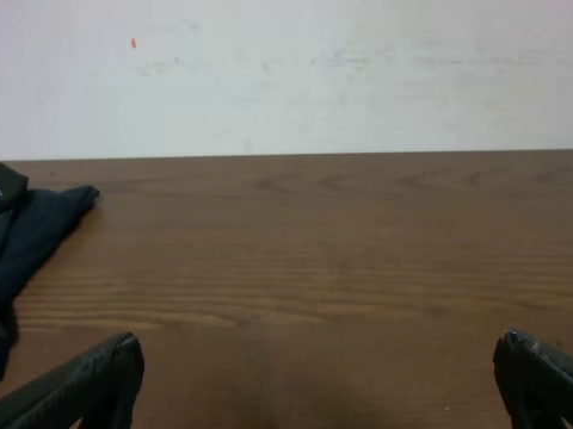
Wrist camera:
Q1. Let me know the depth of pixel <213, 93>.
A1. 22.9 in

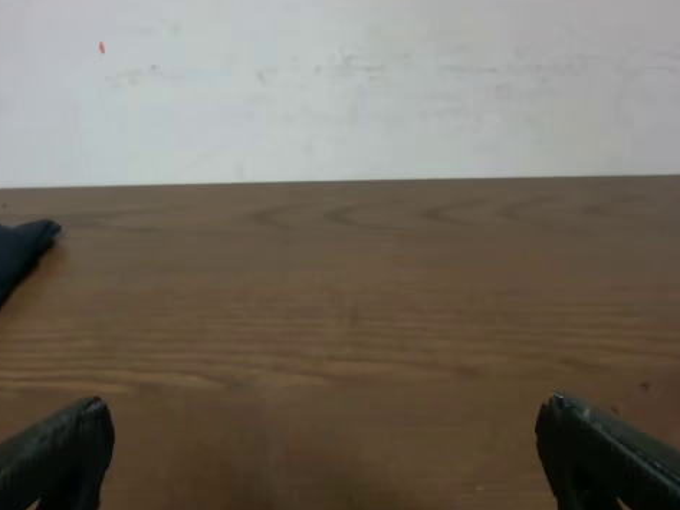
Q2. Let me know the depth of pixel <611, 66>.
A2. 22.9 in

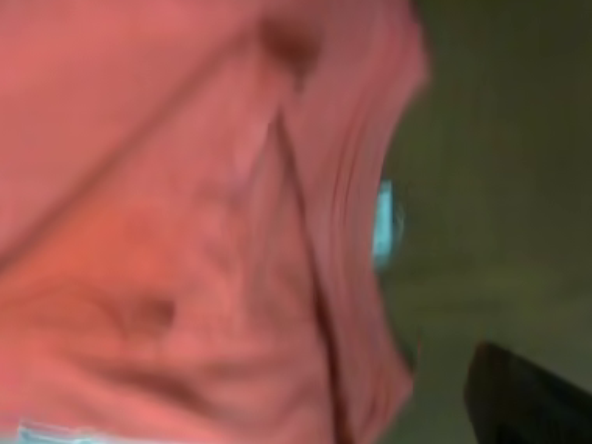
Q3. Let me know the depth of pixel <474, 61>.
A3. 10.6 in

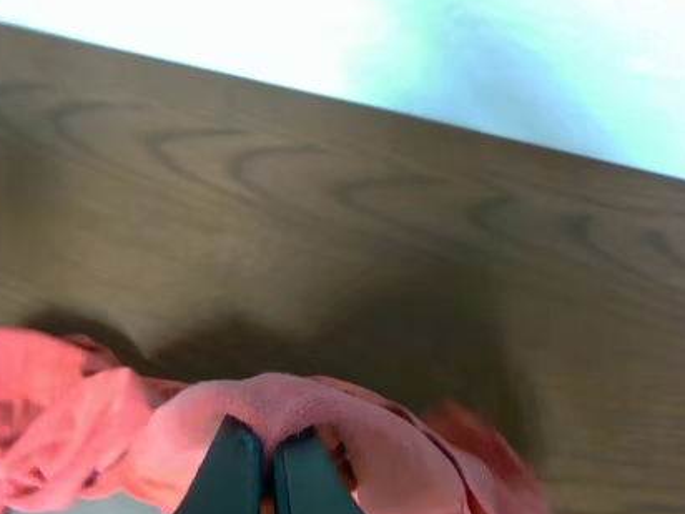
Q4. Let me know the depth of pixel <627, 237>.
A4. 21.7 in

